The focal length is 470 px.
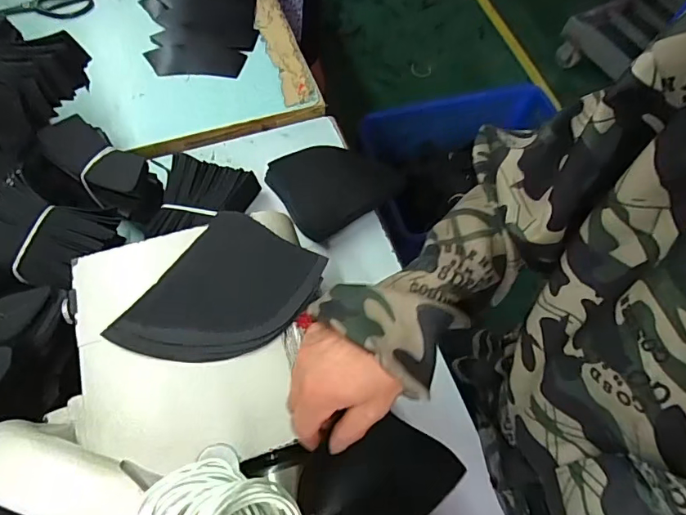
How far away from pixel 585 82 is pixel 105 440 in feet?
7.098

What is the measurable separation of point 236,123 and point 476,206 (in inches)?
17.63

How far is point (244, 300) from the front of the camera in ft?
1.428

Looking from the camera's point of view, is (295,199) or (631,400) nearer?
(631,400)

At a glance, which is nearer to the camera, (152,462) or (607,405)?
(607,405)

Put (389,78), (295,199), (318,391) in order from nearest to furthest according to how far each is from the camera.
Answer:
(318,391)
(295,199)
(389,78)

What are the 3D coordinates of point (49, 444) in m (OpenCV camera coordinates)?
(-0.178, 0.113, 0.286)

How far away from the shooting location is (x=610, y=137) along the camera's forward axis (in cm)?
29.7

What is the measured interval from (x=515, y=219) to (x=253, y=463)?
27.9 centimetres

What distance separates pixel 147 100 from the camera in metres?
0.707

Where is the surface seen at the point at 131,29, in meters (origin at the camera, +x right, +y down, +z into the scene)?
(-0.360, -0.387, 0.763)

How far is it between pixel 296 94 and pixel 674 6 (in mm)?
2007

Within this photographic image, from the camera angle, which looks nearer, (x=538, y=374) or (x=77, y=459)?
(x=77, y=459)

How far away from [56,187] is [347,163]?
38.3 cm

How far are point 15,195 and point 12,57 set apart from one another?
188 mm

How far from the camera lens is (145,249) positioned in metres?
0.457

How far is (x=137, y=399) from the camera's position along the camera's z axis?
1.316 feet

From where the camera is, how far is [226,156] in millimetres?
680

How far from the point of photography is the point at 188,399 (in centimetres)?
40.4

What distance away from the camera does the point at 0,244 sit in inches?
18.79

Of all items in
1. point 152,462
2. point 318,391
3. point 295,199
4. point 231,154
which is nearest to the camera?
point 318,391

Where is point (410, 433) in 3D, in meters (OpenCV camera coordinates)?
(0.055, 0.144, 0.402)

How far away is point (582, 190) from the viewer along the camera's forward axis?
311 millimetres
